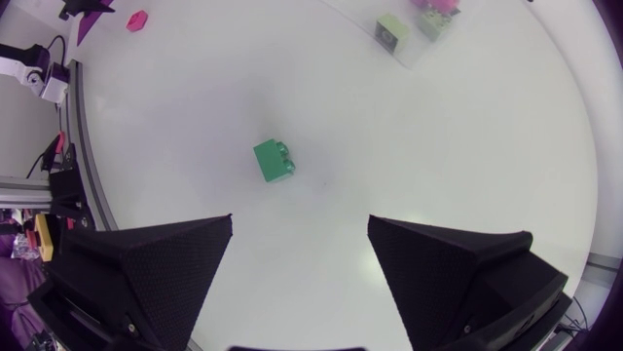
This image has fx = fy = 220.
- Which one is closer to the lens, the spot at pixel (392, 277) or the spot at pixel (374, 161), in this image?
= spot at pixel (392, 277)
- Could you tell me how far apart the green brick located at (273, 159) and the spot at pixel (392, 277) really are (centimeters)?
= 12.7
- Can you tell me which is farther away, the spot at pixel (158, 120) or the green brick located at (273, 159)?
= spot at pixel (158, 120)
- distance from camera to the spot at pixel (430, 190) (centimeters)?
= 18.8
